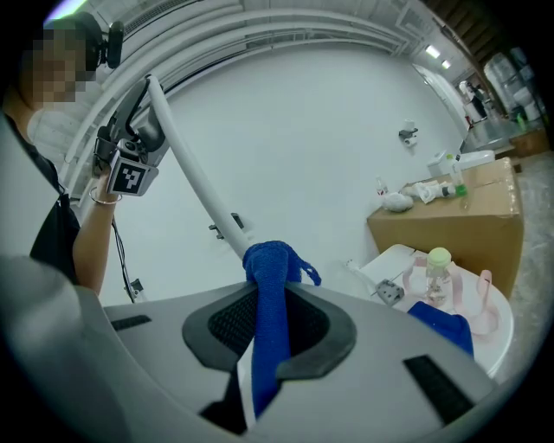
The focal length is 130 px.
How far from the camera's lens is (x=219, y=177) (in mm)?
828

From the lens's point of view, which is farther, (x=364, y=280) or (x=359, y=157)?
(x=359, y=157)

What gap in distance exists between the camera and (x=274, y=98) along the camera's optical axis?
33.30 inches

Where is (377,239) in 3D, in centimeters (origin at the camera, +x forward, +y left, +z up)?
(74.2, -69.7, -14.0)

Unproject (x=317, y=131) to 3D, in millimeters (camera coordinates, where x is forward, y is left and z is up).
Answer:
(826, -313, 638)

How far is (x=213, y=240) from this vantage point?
0.808m

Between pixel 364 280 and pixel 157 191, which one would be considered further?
pixel 157 191

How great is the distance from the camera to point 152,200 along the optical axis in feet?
2.745

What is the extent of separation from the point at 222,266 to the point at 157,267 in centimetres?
60.6

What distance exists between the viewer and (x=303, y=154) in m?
0.821

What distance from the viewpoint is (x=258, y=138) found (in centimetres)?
83.4

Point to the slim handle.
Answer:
[196,173]

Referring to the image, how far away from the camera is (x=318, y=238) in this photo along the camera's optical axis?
31.42 inches

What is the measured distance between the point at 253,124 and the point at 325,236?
945mm

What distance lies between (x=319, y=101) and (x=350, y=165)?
2.026 ft

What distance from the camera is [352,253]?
79.1 cm

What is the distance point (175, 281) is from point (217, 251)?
1.548ft

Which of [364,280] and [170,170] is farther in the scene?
[170,170]
